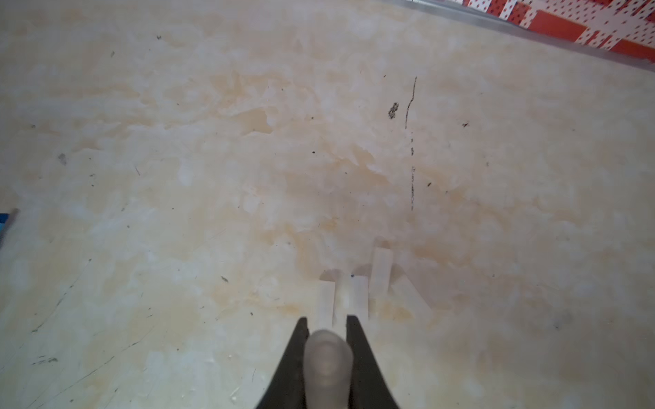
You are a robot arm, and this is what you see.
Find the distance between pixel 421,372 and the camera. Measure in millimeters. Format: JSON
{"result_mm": 185}
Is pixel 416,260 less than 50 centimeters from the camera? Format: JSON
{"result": true}
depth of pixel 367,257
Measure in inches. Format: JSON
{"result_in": 8.1}
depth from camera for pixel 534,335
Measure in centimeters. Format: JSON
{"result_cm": 19.8}
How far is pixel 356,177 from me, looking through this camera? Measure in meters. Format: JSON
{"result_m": 0.225}
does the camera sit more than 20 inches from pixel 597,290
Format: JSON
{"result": false}
